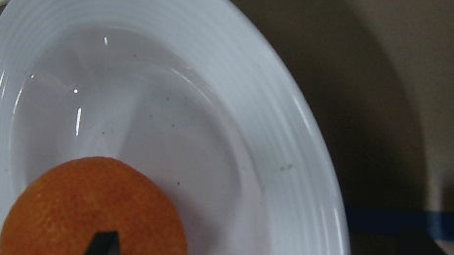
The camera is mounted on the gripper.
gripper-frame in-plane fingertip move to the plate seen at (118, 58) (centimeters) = 5.9 to the left; 6.0 up
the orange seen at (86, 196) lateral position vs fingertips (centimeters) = 6.4 to the left
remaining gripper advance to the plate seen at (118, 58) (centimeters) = 5.3
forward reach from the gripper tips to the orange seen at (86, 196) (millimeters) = 15
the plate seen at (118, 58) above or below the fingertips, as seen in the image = above
